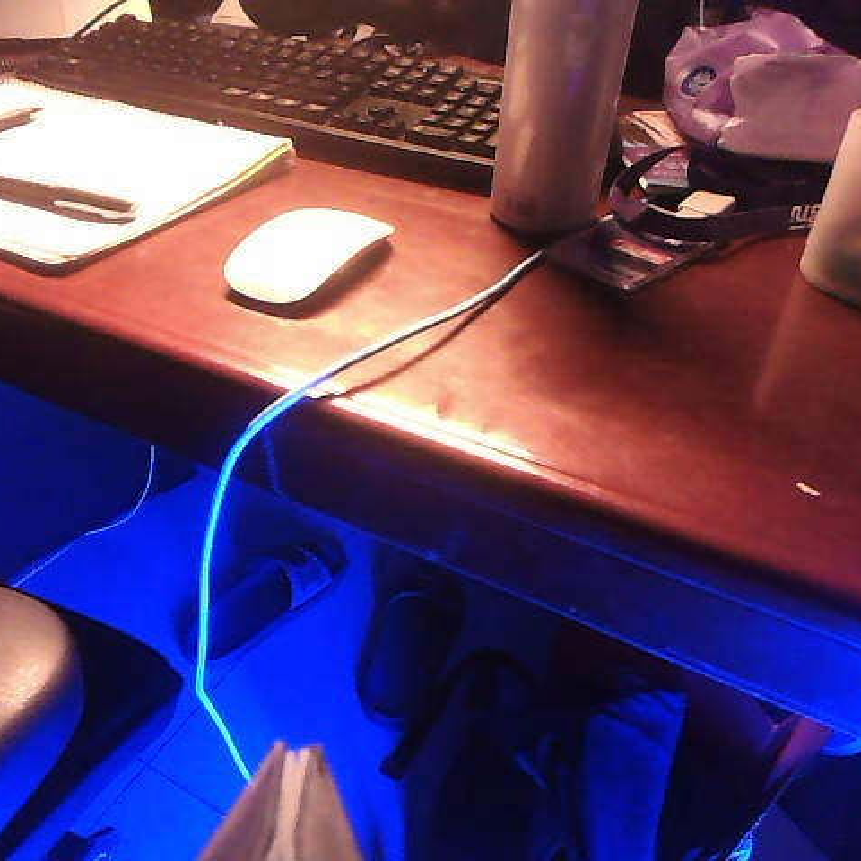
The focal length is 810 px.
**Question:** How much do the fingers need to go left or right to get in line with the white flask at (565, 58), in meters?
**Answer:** 0.107 meters to the right

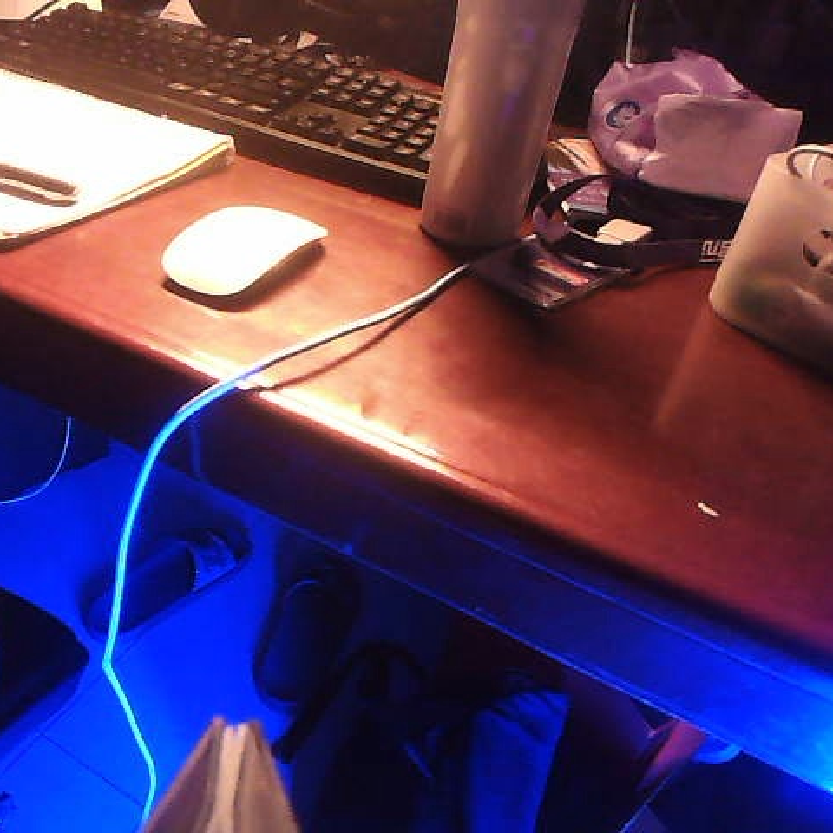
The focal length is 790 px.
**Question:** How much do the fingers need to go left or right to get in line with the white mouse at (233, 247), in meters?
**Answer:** 0.038 meters to the left

